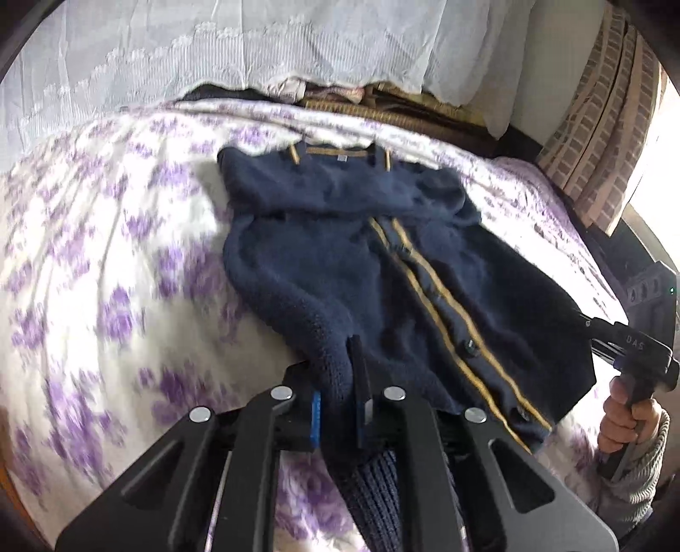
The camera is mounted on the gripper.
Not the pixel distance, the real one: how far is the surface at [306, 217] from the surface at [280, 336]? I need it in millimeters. about 126 mm
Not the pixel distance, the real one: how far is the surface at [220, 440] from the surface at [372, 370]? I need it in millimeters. about 61 mm
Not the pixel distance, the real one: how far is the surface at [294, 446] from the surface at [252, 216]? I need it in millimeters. about 206 mm
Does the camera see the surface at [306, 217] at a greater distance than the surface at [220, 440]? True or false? true
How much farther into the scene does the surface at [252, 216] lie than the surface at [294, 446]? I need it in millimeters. about 163 mm
